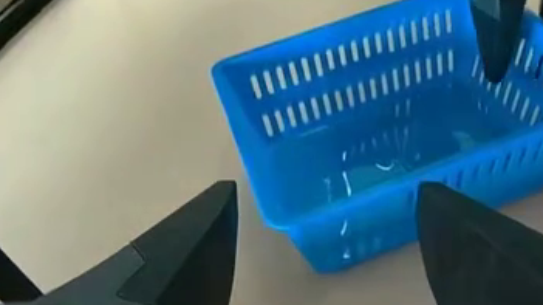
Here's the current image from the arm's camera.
Comparing pixel (28, 14) with pixel (327, 200), the nearer to the camera is pixel (327, 200).
Pixel (177, 45) is at a depth of 15 inches.
Seen from the camera, pixel (34, 178) lies at a depth of 12 inches.
From the viewpoint of this photo, pixel (273, 127) is 11 inches away.
Comparing how far pixel (311, 39) and pixel (316, 3) are from the camera, the farther is pixel (316, 3).
From pixel (28, 14) to pixel (327, 200) it is 15 inches.
